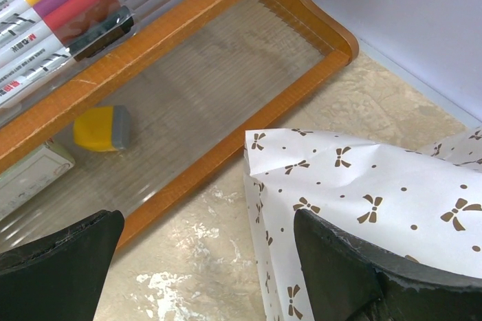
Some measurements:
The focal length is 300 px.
Input: Which way, and how far, should the hand shift sideways to be centered on the paper at [418, 202] (m)? Roughly is fine.
Output: Right: 0.11 meters
